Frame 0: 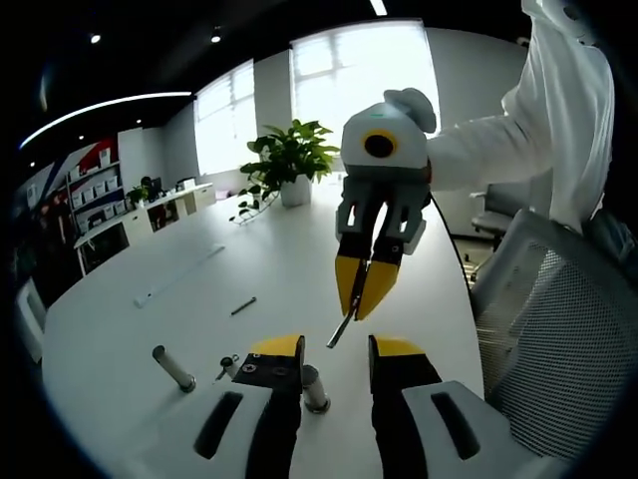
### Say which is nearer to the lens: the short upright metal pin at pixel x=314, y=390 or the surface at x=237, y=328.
the short upright metal pin at pixel x=314, y=390

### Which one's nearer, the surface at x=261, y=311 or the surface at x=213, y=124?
the surface at x=261, y=311

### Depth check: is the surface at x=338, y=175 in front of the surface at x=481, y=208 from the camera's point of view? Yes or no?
yes

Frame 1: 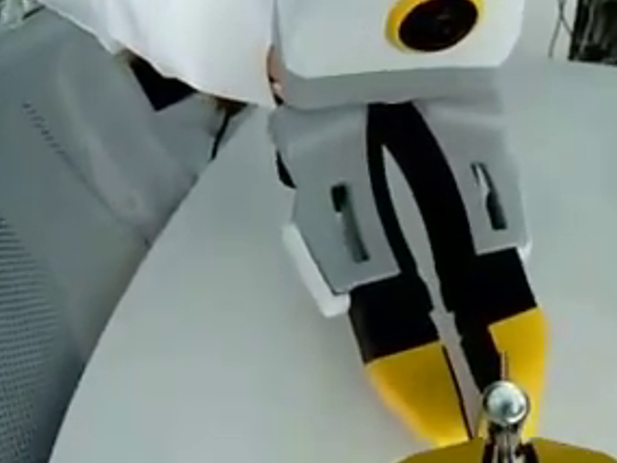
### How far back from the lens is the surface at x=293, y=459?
about 16.8 cm

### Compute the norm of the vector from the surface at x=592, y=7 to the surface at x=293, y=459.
about 250.0 cm

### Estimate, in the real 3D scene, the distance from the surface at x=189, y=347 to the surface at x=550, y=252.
about 19.7 cm

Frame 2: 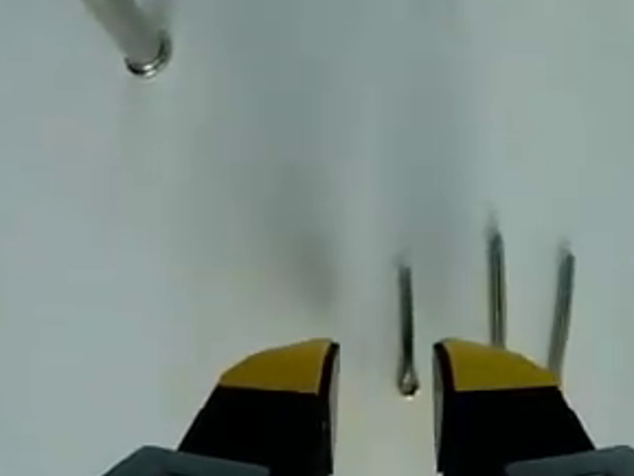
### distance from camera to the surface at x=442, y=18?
about 15.0 cm

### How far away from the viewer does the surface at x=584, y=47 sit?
about 14.5 cm

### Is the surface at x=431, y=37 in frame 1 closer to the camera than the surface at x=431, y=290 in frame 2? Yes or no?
yes

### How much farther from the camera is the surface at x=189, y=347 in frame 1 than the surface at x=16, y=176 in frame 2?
7.0 cm

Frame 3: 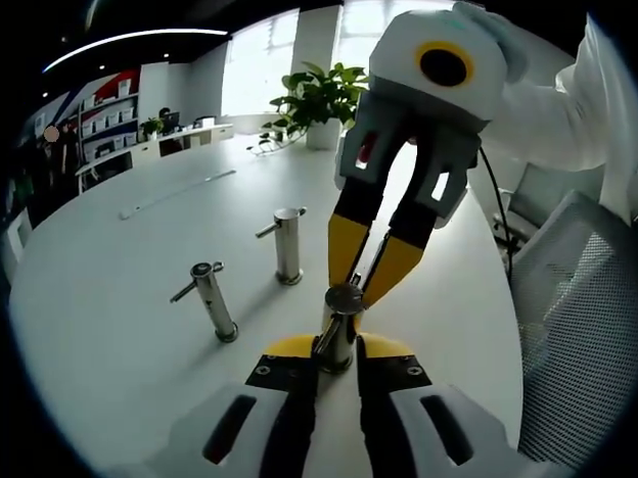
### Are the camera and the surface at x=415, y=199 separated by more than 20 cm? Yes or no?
no

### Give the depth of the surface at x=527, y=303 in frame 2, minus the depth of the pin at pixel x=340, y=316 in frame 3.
4.3 cm

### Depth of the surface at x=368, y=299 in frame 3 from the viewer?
about 10.8 cm

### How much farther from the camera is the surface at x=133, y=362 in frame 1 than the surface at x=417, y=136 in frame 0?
7.8 cm

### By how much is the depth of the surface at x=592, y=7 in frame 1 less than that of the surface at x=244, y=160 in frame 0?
116.0 cm

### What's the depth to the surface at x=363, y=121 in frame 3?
about 11.2 cm

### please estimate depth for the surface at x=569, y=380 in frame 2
about 13.1 cm

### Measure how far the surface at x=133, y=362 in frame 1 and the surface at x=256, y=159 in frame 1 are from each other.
about 18.1 cm

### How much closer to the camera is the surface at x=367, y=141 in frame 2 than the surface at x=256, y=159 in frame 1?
20.3 cm

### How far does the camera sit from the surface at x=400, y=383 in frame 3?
about 6.1 cm

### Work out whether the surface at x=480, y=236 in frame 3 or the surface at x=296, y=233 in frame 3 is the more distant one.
the surface at x=480, y=236 in frame 3

